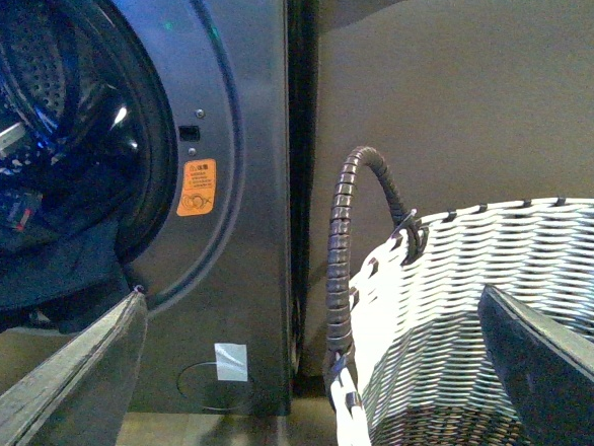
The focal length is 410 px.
Euclidean distance, fingertips → the clothes @ (38, 275)?
[1] 0.11 metres
[2] 0.06 metres
[3] 0.21 metres
[4] 0.41 metres
[4] 0.41 metres
Determine the axial distance between the fingertips and the dark handle @ (346, 234).
[1] 0.02 metres
[2] 0.06 metres
[3] 0.09 metres
[4] 0.03 metres
[3] 0.09 metres
lateral delta fingertips to the dark handle @ (346, 234)
[1] right 0.03 metres
[2] left 0.03 metres
[1] right 0.03 metres
How far to the side of the end effector does the woven white-and-grey basket @ (452, 305) lie?
[1] left 0.16 metres
[2] right 0.16 metres
[2] right 0.16 metres
Would the jaws have to travel up or down in the wrist-cam image to be aimed directly at the woven white-and-grey basket @ (452, 305)?
[1] down
[2] up
[1] down
Give the straight-line distance between the washing machine @ (240, 112) and the tool tip.
[1] 0.27 metres
[2] 0.06 metres
[3] 0.13 metres
[1] 0.27 metres
Distance the end effector must still advance to draw level with the woven white-and-grey basket @ (452, 305)?
[1] 0.35 metres
[2] 0.12 metres
[3] 0.20 metres
[4] 0.59 metres
[3] 0.20 metres
